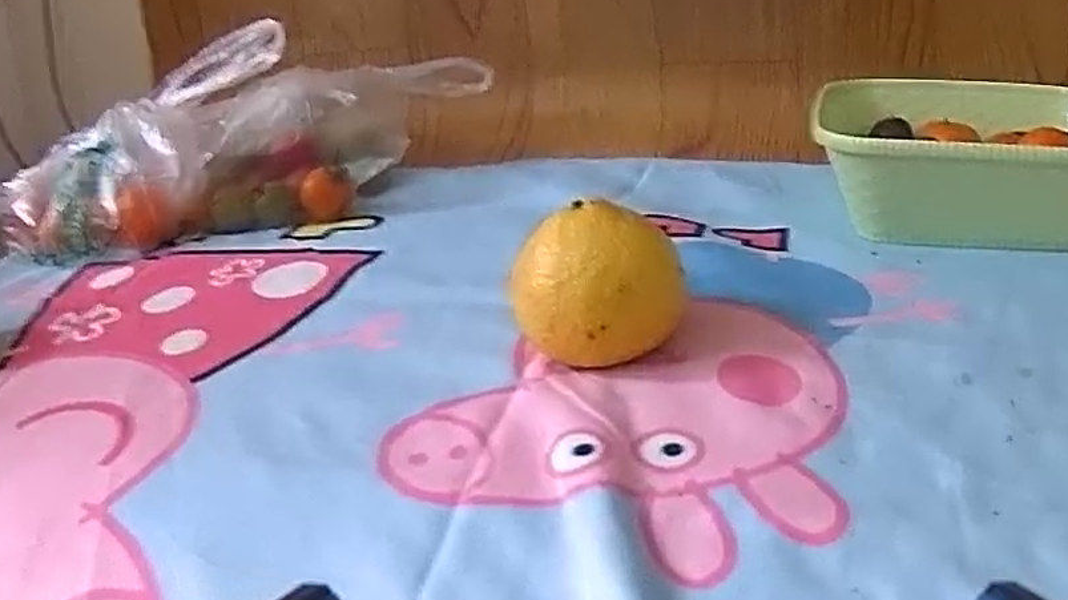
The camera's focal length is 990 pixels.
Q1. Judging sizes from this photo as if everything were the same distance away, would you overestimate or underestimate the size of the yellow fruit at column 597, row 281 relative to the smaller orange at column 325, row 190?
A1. overestimate

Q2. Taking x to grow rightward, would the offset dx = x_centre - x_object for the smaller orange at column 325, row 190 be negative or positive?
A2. positive

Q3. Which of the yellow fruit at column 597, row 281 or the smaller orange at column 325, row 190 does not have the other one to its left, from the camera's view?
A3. the smaller orange

